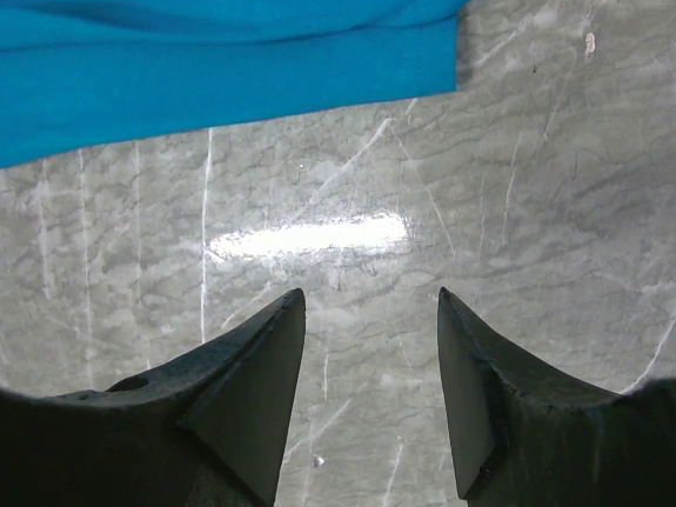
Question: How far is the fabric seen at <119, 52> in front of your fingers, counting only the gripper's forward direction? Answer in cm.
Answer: Around 12.4 centimeters to go.

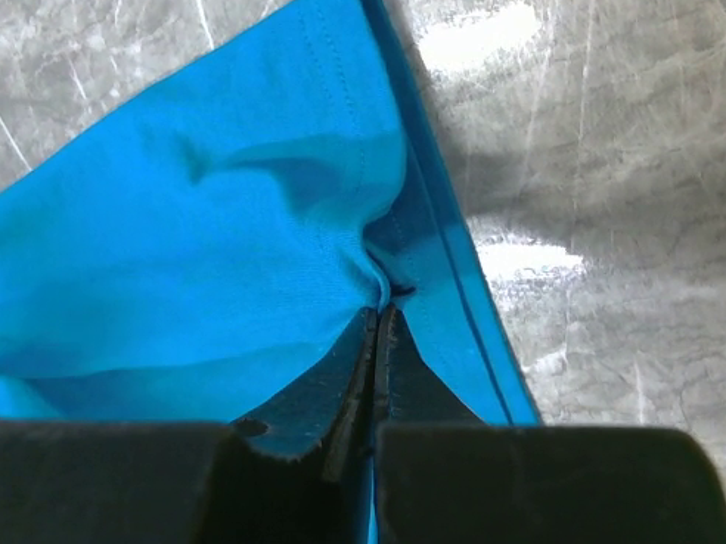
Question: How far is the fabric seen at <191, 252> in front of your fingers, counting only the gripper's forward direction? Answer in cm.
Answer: Around 6.2 centimeters to go.

